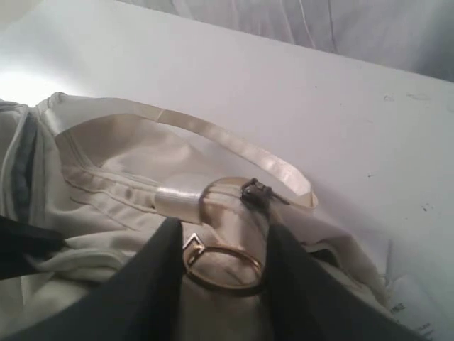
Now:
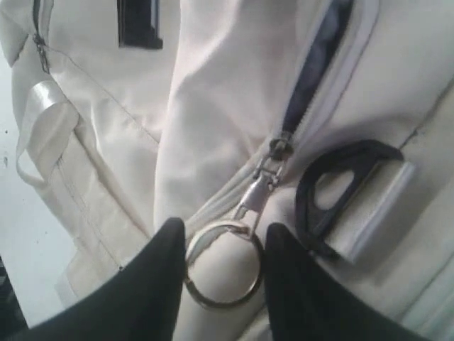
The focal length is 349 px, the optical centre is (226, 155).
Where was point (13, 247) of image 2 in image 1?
out of view
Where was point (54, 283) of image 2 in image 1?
out of view
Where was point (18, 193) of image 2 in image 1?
out of view
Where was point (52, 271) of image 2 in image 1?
out of view
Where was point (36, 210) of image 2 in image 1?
out of view
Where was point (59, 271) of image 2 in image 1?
out of view
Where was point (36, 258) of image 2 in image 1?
out of view
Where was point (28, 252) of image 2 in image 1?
out of view
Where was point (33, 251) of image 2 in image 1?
out of view
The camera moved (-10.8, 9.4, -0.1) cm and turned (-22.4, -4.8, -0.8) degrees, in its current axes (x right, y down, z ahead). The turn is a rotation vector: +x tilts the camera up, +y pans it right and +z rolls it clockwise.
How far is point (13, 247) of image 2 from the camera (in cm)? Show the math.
In image 1: out of view, so can't triangulate
Depth by eye ~ 44.0 cm
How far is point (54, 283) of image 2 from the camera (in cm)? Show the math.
In image 1: out of view, so can't triangulate
Depth by eye ~ 39.2 cm
